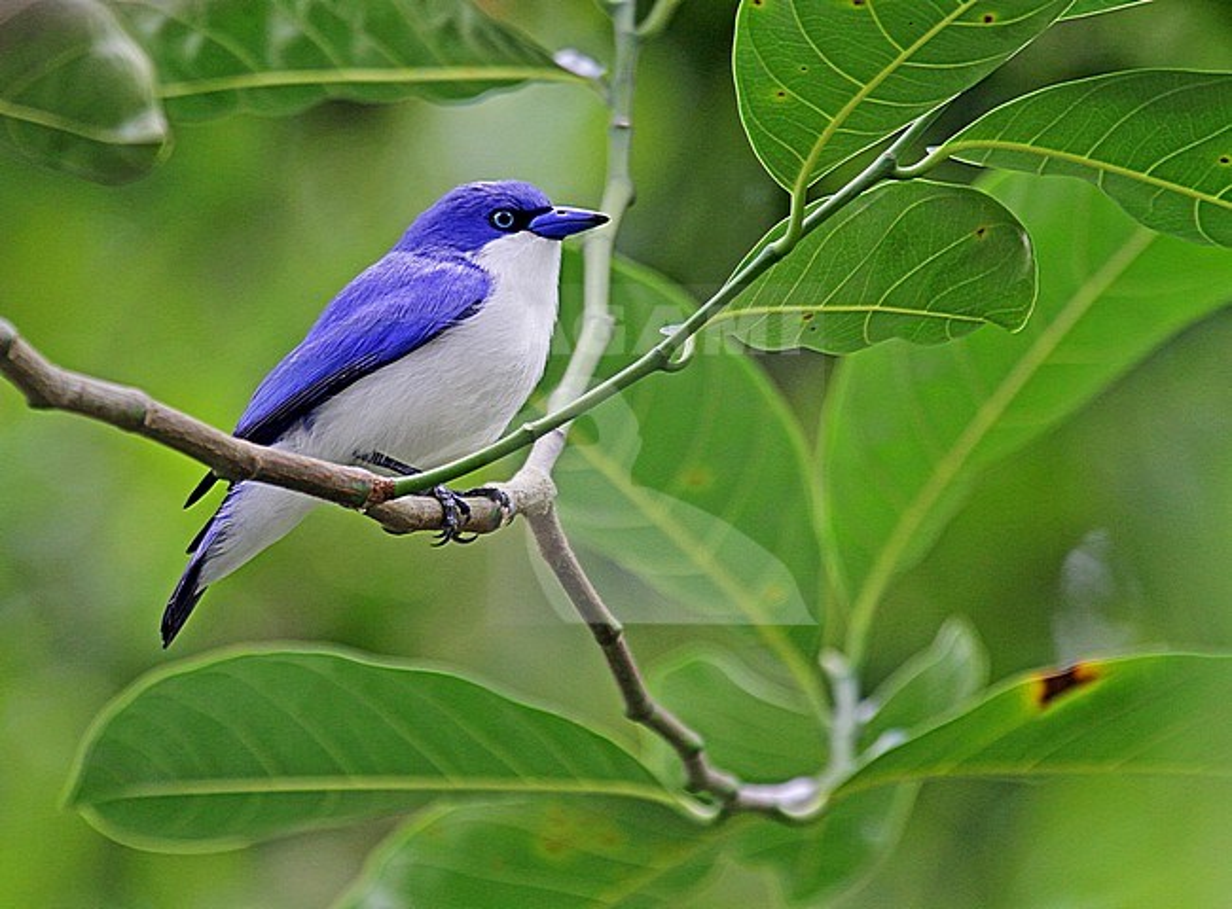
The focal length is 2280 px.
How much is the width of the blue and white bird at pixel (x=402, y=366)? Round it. 4 centimeters.
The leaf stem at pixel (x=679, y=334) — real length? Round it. 13 centimeters.
